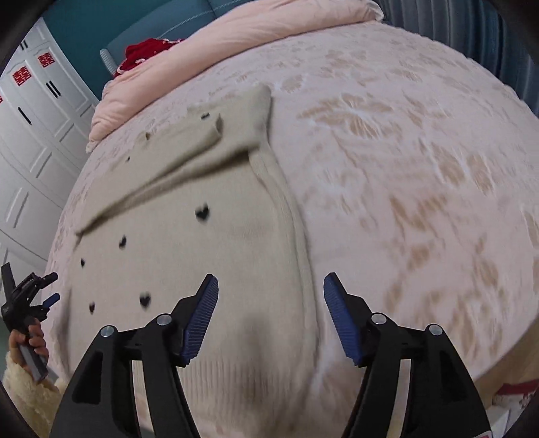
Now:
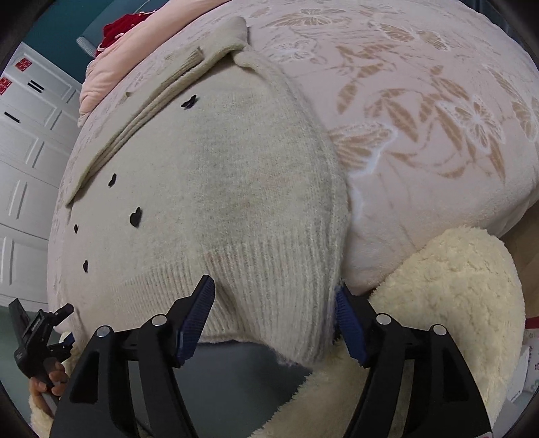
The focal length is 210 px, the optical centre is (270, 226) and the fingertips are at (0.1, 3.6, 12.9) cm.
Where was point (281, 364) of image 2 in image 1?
out of view
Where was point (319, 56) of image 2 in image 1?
[369, 213]
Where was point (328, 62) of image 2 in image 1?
[379, 231]
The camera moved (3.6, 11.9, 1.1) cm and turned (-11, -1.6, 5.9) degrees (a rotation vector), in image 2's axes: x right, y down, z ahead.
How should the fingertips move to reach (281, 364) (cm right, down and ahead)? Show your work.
In image 1: out of view, so can't triangulate
Estimated depth ≈ 13.7 cm
Right of the camera ≈ 0.9 cm
Down from the camera ≈ 10.7 cm
From the fingertips = (right, down, depth) − fingertips = (0.9, 10.7, 13.7) − (0.1, 3.6, 12.9) = (0.8, 7.1, 0.8) cm
Between the fingers? no
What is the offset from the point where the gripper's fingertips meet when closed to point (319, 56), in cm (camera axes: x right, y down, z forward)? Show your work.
In image 1: (369, 213)
Lens distortion: too large to triangulate
Estimated depth ≈ 16.1 cm
Right of the camera ≈ 5.1 cm
Down from the camera ≈ -18.0 cm
From the fingertips = (right, down, depth) − fingertips = (5.1, -18.0, 16.1) − (0.1, 3.6, 12.9) = (5.0, -21.6, 3.2) cm
Between the fingers? no
